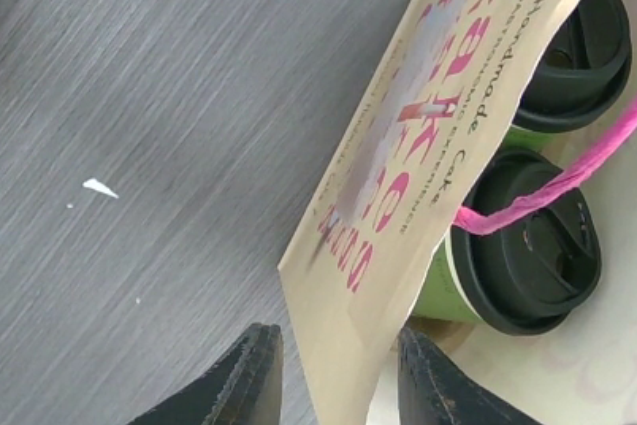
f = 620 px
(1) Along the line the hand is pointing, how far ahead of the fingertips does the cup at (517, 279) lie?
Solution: 8.3 centimetres
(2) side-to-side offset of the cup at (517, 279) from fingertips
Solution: Right: 7.5 centimetres
